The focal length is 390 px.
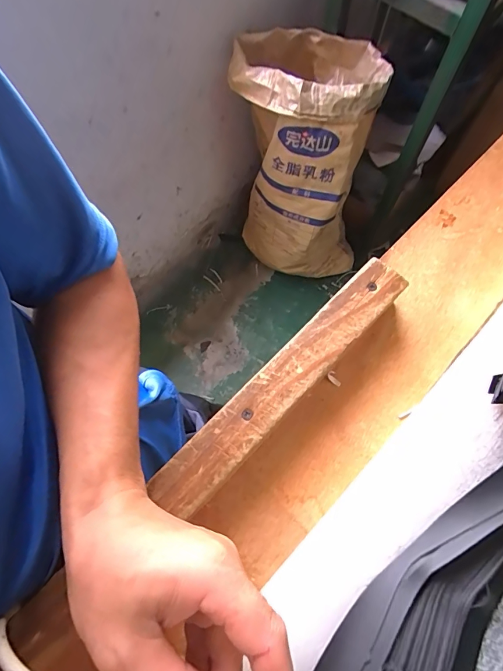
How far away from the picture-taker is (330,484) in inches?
12.26

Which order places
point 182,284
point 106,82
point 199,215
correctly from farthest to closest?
1. point 182,284
2. point 199,215
3. point 106,82

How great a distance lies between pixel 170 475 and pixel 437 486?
18.8 centimetres

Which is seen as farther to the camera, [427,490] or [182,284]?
[182,284]

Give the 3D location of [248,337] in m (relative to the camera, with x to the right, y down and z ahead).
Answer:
(-0.010, 0.007, 1.410)

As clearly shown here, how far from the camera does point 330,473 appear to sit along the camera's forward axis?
31.4cm

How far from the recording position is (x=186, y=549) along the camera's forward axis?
0.626 feet

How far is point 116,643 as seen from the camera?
17.4 centimetres

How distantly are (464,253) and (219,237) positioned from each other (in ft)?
3.971

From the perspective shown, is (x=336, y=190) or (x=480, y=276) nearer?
(x=480, y=276)

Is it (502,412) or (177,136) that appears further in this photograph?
(177,136)

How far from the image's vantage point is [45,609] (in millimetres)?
250

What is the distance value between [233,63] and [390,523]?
3.201 ft

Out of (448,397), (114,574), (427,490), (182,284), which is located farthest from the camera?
(182,284)

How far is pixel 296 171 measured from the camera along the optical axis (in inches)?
39.91

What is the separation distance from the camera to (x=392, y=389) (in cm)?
33.6

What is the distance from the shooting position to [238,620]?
0.583ft

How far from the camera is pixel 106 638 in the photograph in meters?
0.176

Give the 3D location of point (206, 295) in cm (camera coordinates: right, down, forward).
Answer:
(-16.8, -15.0, 145.7)

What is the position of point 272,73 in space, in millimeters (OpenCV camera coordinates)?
(47, -579, 856)

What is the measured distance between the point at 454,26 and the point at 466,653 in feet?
3.138

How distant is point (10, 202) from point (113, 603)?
8.46 inches

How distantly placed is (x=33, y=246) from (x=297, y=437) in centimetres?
23.9
